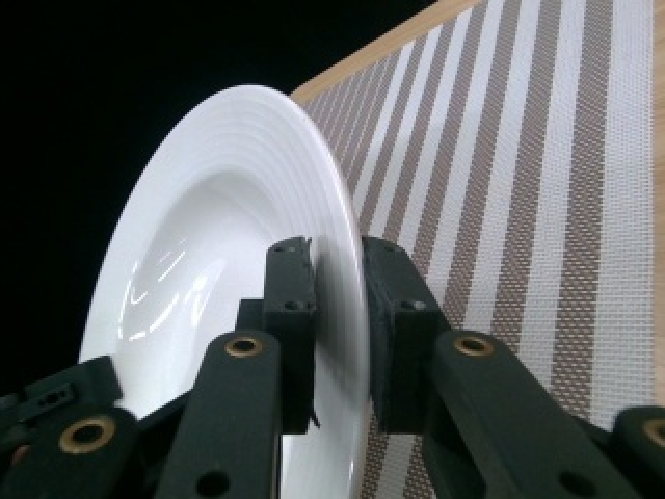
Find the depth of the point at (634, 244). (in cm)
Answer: around 15.2 cm
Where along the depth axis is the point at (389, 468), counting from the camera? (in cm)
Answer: around 16.8 cm
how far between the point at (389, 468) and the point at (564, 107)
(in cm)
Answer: around 16.6 cm
